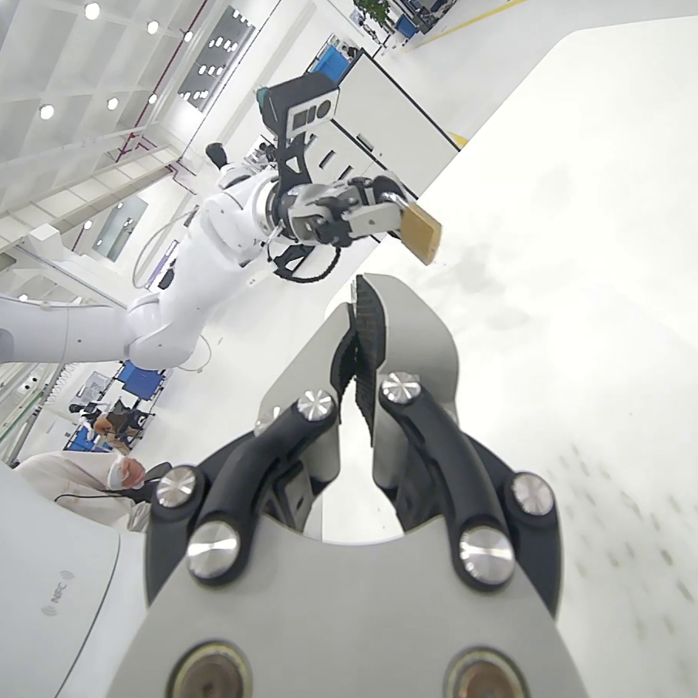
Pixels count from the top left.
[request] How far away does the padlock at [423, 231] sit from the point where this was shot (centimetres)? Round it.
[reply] 29 cm
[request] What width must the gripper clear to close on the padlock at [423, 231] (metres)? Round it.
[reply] 0.04 m
